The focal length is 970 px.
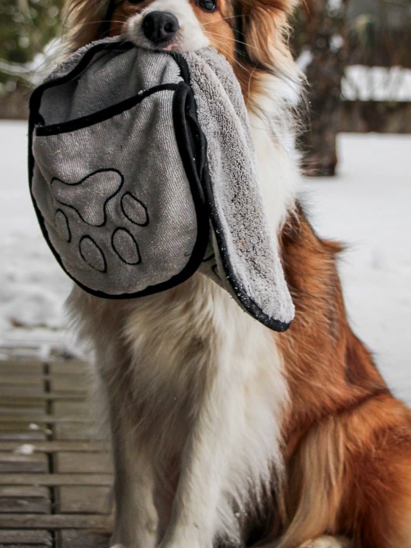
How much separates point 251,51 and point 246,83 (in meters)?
0.11

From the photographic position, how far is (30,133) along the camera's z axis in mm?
2466

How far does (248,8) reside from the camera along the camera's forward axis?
2891 mm

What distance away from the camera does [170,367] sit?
105 inches

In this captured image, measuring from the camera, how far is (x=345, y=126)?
49.7 ft

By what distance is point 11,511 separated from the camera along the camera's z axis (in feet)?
10.5

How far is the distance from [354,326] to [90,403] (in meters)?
2.69

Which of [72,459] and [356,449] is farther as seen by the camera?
[72,459]

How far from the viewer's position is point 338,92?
10540mm

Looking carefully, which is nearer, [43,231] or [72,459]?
[43,231]

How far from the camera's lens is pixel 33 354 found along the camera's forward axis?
5.05 metres

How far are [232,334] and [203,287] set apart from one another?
0.50 ft

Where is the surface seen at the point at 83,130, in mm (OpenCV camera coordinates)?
(-293, -347, 2334)

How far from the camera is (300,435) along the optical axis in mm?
2945

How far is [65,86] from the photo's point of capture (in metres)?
2.47

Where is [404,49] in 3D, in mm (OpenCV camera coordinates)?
(3410, -3853, 16549)

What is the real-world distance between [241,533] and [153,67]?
1485 millimetres

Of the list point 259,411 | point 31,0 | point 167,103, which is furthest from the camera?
point 31,0

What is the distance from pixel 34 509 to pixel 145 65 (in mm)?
1603

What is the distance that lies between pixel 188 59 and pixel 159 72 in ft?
0.42

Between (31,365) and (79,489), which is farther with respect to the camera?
(31,365)

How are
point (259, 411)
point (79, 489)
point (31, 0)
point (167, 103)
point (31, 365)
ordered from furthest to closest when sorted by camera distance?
1. point (31, 0)
2. point (31, 365)
3. point (79, 489)
4. point (259, 411)
5. point (167, 103)

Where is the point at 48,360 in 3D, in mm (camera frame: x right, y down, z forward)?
(-797, 436, 4973)
